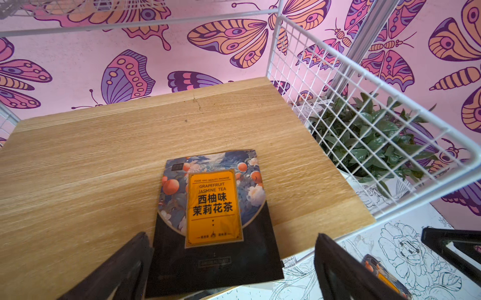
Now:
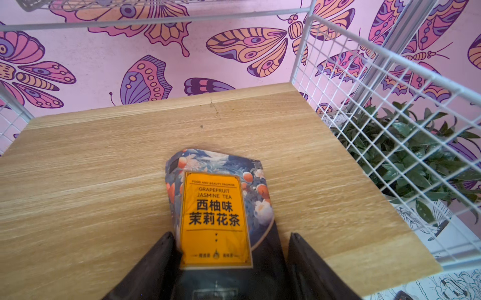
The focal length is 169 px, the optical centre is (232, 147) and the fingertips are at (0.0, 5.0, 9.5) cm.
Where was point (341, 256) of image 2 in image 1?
[301, 218]
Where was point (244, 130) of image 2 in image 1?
[225, 122]
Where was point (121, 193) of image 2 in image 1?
[116, 183]
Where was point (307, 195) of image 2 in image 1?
[277, 174]
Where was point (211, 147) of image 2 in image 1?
[195, 139]
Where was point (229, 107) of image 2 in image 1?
[210, 102]
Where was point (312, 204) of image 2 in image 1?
[281, 181]
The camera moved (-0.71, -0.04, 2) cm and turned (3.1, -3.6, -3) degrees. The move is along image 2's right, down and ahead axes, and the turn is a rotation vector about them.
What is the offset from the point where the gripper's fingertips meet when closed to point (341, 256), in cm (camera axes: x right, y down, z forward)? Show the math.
Same point in image 1: (301, 218)
Lens distortion: small
Without the rotation = (301, 218) rotated by (-3.1, 3.6, 3) degrees = (311, 235)
Shift in x = 311 - 341 = -30 px
Pixels from centre = 311 - 232 = 79 px
Depth = (focal length × move right - pixels from centre × move ahead) / shift = (169 × (-0.71) - 79 × 2) / (-30) = (-119.99 - 158) / (-30) = -277.99 / (-30) = 9.3 cm
Right of the camera ≈ 6.0 cm
Down from the camera ≈ 5.7 cm
Offset = (right, down, depth) - fingertips = (6.0, 5.7, 9.3) - (0.0, 5.0, 9.5) = (6.0, 0.7, -0.2) cm
Is that point where the fingertips would close? no
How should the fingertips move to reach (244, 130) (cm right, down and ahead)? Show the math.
Same point in image 1: (225, 122)
Lens distortion: small
Without the rotation = (225, 122) rotated by (-3.1, 3.6, 3) degrees = (237, 131)
Shift in x = 237 - 244 = -7 px, too small to triangulate
Estimated depth ≈ 16.1 cm
Right of the camera = (x - centre x) × depth / focal length = (244 - 232) × 16.1 / 169 = 1.1 cm
Down from the camera = (y - centre y) × depth / focal length = (130 - 147) × 16.1 / 169 = -1.6 cm
Offset = (right, down, depth) - fingertips = (1.1, -1.6, 16.1) - (0.0, 5.0, 9.5) = (1.1, -6.6, 6.6) cm
Is that point where the fingertips would close? no
